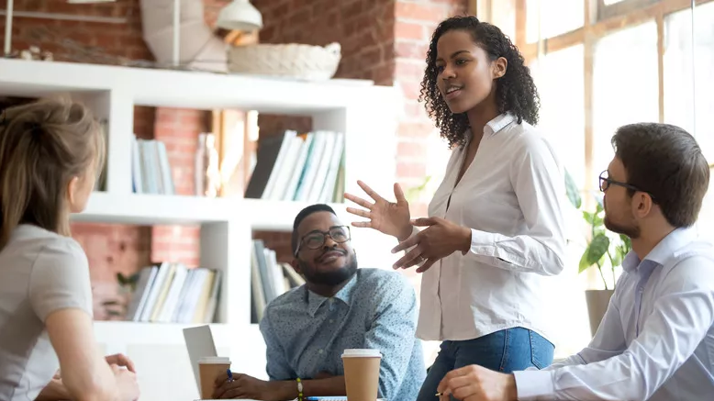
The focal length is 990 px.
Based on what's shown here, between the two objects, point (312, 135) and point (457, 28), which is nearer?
point (457, 28)

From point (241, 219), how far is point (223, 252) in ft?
0.50

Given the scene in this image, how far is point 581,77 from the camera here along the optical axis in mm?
3748

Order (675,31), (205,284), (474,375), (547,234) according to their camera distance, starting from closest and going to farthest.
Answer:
1. (474,375)
2. (547,234)
3. (675,31)
4. (205,284)

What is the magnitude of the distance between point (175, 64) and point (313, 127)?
2.30 ft

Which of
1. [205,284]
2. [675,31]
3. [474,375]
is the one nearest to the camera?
[474,375]

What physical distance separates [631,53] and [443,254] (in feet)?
5.61

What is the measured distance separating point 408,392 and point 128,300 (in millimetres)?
2384

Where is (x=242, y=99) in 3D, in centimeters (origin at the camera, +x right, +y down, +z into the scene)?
(-47, -41, 403)

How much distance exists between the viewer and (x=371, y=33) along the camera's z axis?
14.7ft

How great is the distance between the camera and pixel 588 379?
167cm

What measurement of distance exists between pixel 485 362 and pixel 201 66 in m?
3.85

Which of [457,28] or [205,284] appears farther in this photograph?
[205,284]

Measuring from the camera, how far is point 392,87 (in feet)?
13.9

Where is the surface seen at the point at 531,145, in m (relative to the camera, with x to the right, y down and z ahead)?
(0.39, -0.12, 2.22)

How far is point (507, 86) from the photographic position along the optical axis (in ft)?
7.85

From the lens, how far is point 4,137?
68.4 inches

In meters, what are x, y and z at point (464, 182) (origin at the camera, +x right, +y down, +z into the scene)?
(0.25, -0.04, 2.32)

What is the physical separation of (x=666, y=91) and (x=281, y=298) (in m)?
1.44

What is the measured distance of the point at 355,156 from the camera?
413 cm

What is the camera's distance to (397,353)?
9.02 ft

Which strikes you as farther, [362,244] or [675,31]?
[362,244]

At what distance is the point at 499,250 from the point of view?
208 centimetres
